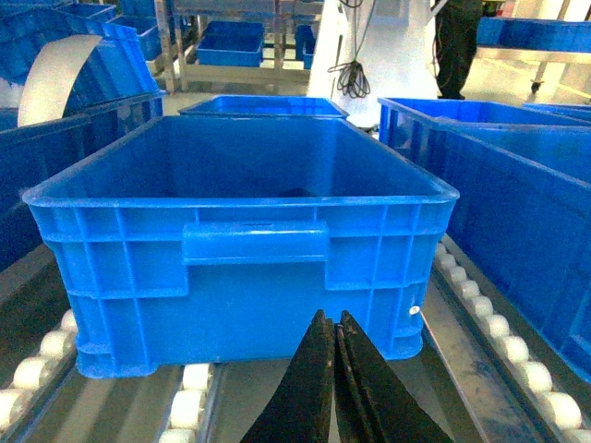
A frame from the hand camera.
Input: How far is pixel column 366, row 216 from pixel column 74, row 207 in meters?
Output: roughly 0.200 metres
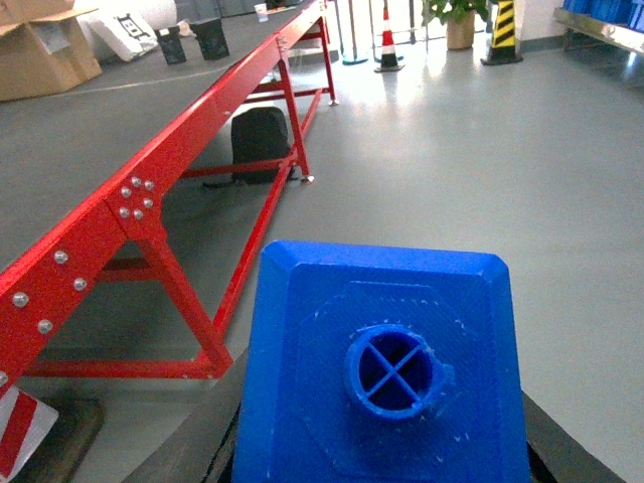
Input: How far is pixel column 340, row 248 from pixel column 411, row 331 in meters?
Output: roughly 0.018 metres
